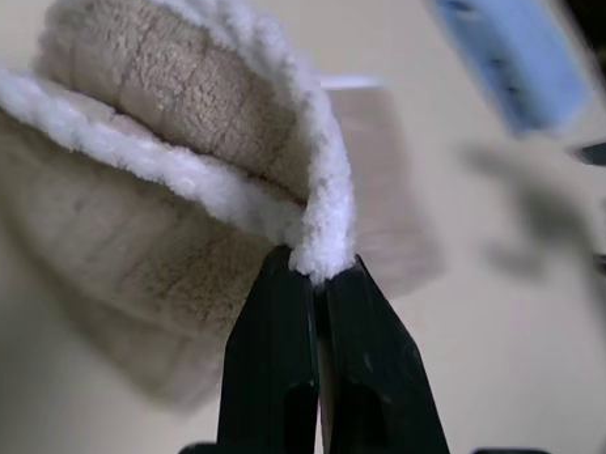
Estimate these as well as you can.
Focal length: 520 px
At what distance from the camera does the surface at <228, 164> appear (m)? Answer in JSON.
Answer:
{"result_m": 0.136}
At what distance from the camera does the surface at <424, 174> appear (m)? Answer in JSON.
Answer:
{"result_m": 0.409}
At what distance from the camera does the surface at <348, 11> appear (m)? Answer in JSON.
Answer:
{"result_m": 0.413}
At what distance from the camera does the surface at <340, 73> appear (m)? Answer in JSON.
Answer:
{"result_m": 0.381}
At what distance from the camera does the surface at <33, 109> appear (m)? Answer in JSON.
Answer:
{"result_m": 0.125}
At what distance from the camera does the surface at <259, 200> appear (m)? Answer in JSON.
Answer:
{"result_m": 0.132}
